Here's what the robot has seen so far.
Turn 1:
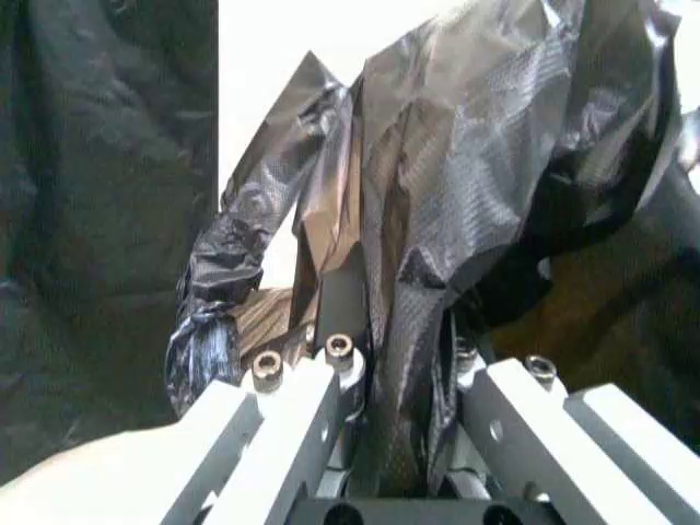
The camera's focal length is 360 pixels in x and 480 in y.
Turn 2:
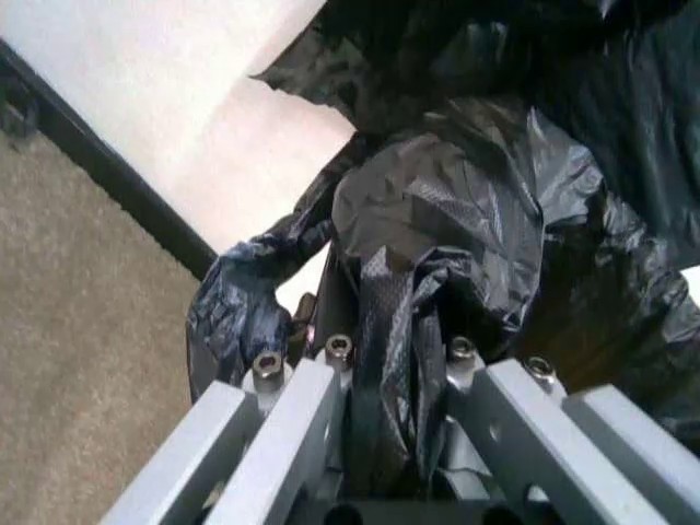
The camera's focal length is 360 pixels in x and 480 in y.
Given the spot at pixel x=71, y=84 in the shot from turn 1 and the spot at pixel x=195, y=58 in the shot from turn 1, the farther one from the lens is the spot at pixel x=195, y=58 in the shot from turn 1.
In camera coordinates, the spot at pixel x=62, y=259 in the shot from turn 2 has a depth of 14.9 inches.
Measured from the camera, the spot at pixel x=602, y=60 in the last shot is 9.7 inches away.
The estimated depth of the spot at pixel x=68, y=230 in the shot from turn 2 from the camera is 15.3 inches.
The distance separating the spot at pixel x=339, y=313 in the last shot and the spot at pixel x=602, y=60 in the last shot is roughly 10.2 inches.
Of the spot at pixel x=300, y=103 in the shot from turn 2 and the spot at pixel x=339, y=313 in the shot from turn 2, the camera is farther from the spot at pixel x=300, y=103 in the shot from turn 2.
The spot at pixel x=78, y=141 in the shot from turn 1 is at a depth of 11.4 inches.
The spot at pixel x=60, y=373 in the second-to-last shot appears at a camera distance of 12.9 inches.
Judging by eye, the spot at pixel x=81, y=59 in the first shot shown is 11.0 inches from the camera.
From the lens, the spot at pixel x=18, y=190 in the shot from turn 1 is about 10.8 inches away.
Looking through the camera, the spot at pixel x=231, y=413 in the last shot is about 2.9 inches away.
